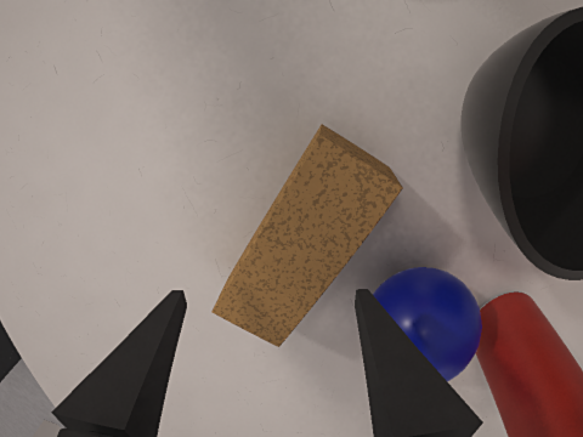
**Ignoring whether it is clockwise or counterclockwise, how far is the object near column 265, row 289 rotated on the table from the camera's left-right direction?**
Roughly 60°.

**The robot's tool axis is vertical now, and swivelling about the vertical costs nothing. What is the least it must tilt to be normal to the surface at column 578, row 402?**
Roughly 90°.

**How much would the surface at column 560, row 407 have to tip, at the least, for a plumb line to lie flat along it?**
Roughly 0°.

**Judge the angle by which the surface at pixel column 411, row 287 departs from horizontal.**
Roughly 82°.

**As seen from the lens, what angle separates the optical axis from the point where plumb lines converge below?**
Roughly 23°.

